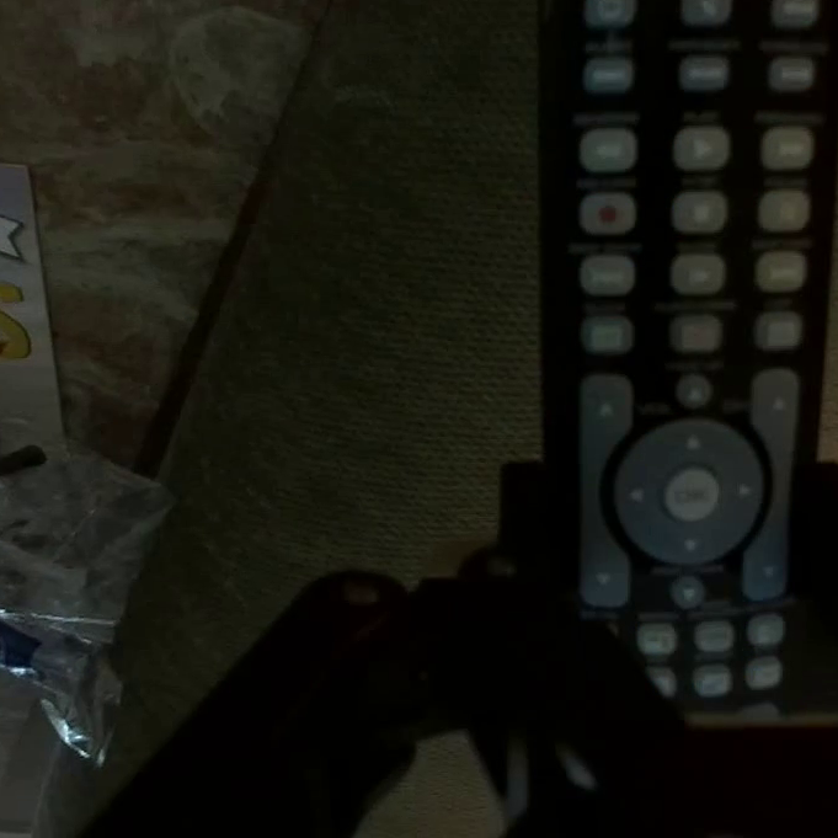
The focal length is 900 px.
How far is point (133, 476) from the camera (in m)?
0.34
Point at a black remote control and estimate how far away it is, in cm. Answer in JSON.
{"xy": [689, 36], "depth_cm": 13.6}
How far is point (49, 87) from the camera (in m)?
0.32
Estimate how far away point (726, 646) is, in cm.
15.8
